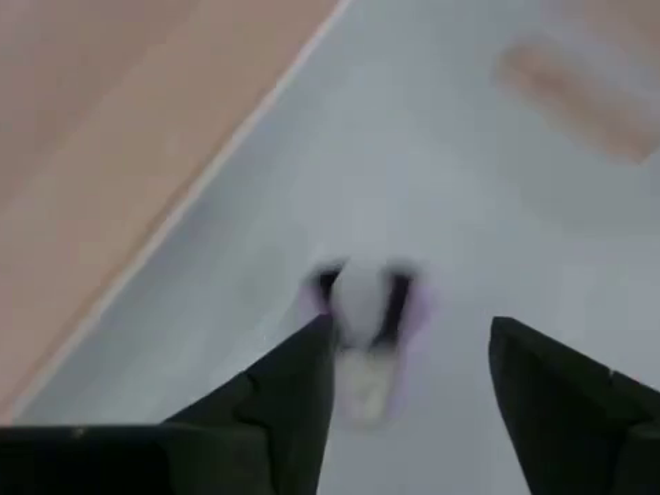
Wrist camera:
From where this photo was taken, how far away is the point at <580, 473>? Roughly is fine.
0.06m

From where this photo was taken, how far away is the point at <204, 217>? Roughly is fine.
0.17m

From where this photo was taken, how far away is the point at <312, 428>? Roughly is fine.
0.08m

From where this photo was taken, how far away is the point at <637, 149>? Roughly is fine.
0.19m

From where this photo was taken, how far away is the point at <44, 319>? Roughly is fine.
0.16m

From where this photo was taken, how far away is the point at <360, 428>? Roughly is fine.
0.16m

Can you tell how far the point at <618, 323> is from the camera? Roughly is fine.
0.17m

